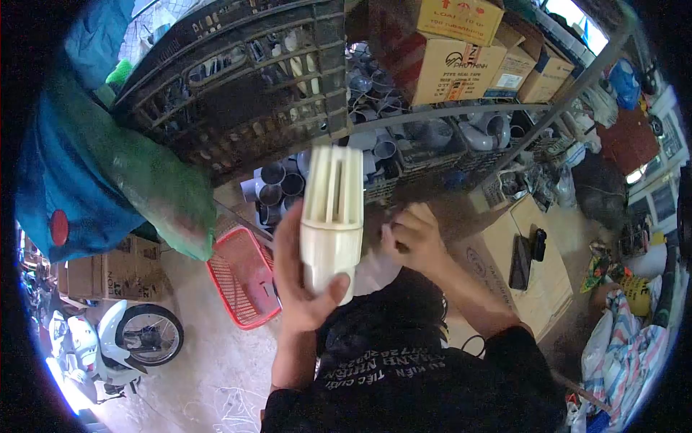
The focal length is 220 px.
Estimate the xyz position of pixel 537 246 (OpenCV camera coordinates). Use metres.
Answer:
(0.608, 0.099, 0.557)

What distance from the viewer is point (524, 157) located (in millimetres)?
1070

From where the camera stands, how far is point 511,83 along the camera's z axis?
1.421 feet

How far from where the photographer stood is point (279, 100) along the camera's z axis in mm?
285

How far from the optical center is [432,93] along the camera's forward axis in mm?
431

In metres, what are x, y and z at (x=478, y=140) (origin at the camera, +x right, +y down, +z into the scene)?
(0.613, -0.387, 0.956)

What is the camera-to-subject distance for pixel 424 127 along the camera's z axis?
111.1cm

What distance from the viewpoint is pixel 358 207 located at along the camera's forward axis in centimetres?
21.5

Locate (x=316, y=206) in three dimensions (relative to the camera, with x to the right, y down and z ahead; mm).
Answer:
(-37, -9, 204)

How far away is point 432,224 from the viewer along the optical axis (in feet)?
1.005

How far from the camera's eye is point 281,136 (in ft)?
1.183

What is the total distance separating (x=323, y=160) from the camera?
20.0 cm
